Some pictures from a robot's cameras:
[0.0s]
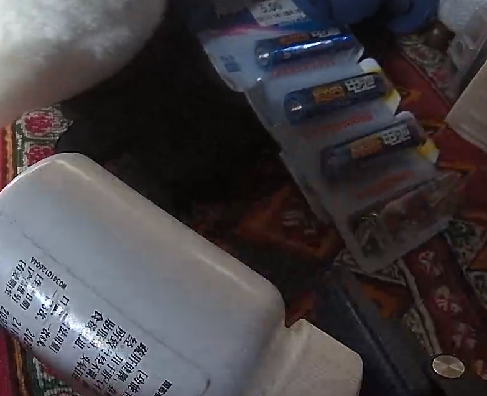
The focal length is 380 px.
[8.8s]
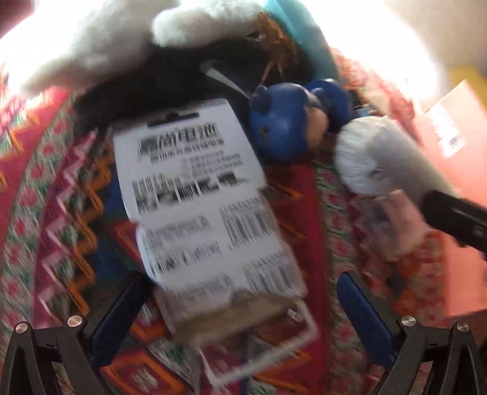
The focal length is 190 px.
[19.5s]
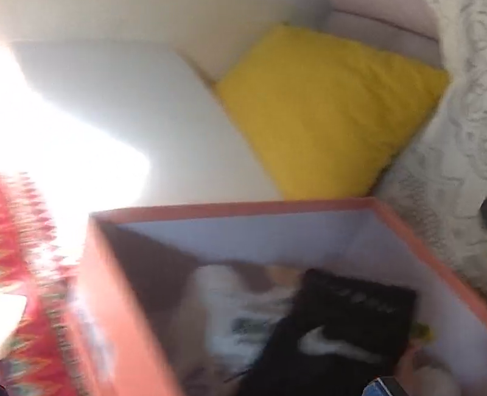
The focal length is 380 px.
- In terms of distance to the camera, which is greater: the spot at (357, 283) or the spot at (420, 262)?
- The spot at (420, 262).
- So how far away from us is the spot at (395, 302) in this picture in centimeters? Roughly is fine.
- Around 29 centimetres.
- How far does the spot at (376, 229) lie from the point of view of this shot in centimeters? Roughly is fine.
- Around 42 centimetres.
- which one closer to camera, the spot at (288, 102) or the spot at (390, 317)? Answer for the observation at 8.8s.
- The spot at (390, 317).
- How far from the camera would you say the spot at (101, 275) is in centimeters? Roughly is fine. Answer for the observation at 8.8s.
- Around 9 centimetres.
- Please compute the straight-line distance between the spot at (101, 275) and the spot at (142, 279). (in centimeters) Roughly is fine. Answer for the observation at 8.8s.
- Around 3 centimetres.
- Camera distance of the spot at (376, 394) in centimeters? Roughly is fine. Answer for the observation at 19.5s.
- Around 9 centimetres.
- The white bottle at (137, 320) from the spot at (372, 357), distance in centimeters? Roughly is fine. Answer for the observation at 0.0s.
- Around 5 centimetres.
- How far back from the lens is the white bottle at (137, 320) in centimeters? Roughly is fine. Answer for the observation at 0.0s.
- Around 7 centimetres.
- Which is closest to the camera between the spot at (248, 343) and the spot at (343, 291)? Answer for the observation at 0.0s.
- The spot at (248, 343).
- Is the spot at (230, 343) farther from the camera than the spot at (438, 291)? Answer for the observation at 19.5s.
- No.
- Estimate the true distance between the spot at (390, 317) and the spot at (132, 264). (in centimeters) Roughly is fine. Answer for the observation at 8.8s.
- Around 13 centimetres.
